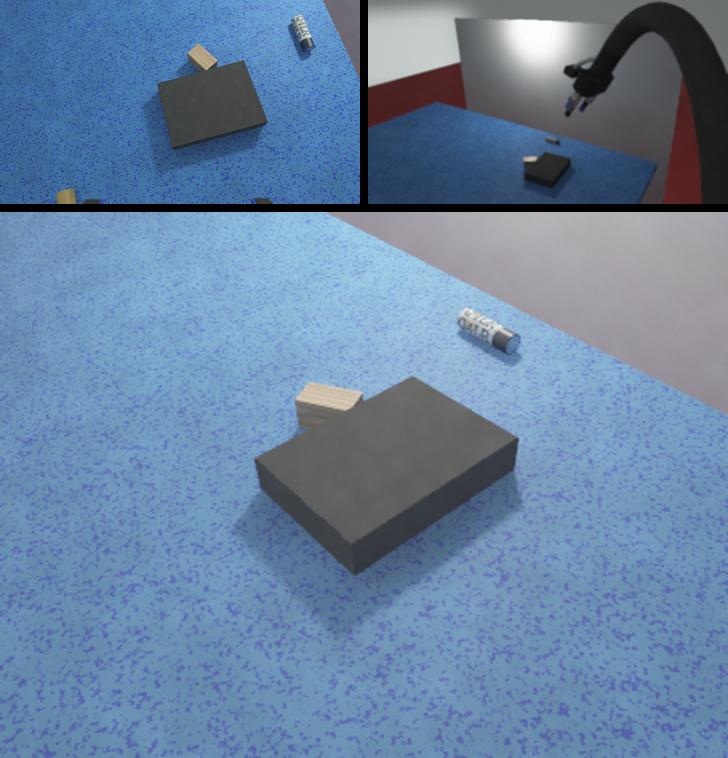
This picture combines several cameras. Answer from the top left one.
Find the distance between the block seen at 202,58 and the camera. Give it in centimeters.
42.1 cm

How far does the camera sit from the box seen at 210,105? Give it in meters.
0.388 m

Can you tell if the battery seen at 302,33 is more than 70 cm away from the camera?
nope

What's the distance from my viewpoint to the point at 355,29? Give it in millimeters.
711 mm

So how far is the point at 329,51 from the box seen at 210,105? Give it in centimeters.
25.3 cm

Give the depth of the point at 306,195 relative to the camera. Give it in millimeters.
361 mm

